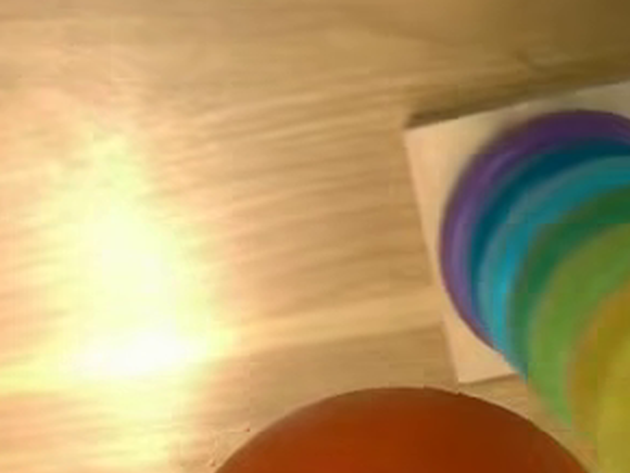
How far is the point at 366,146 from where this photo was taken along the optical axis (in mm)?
273

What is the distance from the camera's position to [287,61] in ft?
0.878

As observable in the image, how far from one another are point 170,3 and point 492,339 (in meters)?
0.138

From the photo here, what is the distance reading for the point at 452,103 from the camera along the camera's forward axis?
0.267 m

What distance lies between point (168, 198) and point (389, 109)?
76 mm

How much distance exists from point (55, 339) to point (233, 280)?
0.213 ft

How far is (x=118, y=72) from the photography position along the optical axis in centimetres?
27.2

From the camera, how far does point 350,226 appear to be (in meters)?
0.280

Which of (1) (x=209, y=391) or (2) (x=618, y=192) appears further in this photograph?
(1) (x=209, y=391)

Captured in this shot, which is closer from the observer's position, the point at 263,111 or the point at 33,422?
the point at 263,111

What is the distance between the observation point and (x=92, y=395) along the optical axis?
11.83 inches

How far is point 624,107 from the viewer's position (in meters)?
0.246

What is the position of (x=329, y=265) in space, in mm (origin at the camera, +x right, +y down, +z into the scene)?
(5, 10, 284)

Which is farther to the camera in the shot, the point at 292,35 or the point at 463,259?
the point at 292,35

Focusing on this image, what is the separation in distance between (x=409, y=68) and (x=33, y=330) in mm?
153

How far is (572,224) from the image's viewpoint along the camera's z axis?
0.180 metres

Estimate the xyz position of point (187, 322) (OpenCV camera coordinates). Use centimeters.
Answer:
(-4.2, 2.9, 29.1)

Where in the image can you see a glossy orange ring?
(400, 469)
